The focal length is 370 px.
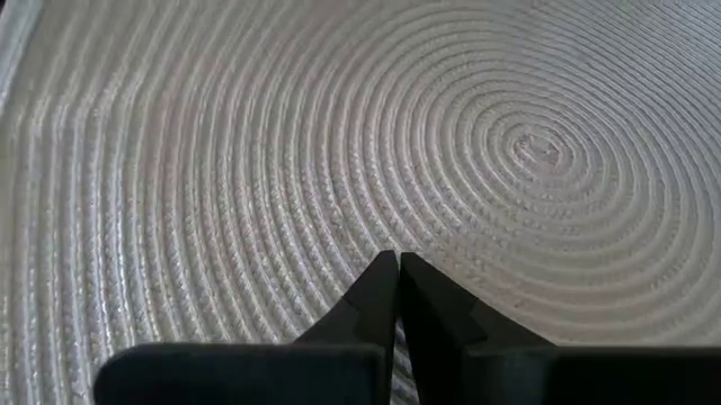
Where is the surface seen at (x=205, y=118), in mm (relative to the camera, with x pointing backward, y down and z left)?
(-127, -31, 55)

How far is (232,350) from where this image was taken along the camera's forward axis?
3.4 cm

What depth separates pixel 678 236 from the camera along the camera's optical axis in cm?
12.9

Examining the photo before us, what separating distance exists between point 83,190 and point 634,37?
24.0cm

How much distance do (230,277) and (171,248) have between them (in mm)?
20

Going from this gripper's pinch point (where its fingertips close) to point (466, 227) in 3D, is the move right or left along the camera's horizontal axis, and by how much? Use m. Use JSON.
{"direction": "right", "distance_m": 0.023}

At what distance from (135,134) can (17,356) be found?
69 mm

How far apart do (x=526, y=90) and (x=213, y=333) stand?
147mm

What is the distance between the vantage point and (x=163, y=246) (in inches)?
4.15

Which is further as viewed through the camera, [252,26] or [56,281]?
[252,26]

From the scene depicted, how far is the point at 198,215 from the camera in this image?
112 mm

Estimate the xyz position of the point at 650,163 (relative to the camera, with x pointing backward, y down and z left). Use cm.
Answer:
(-14.4, -1.7, -11.5)

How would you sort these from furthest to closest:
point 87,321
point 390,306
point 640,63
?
point 640,63 → point 87,321 → point 390,306

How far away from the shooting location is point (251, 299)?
0.331ft

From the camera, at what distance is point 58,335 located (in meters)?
0.091

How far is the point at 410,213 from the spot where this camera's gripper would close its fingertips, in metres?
0.020

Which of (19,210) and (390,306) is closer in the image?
(390,306)

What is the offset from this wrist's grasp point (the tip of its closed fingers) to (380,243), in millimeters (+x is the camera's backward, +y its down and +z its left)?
(-3, -7, 5)

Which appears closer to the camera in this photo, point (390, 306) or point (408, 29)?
point (390, 306)

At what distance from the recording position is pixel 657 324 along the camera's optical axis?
11.3cm

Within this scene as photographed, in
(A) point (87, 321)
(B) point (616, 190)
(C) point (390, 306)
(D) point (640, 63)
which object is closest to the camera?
(C) point (390, 306)

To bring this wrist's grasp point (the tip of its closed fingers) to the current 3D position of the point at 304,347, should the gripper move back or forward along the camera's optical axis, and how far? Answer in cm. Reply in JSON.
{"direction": "back", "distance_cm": 7.5}

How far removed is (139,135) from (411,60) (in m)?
0.106

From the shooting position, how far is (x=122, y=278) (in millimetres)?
100

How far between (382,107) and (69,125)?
0.347 feet

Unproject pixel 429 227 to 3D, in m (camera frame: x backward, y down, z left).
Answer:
(-0.117, 0.007, -0.021)

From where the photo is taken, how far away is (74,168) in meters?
0.111
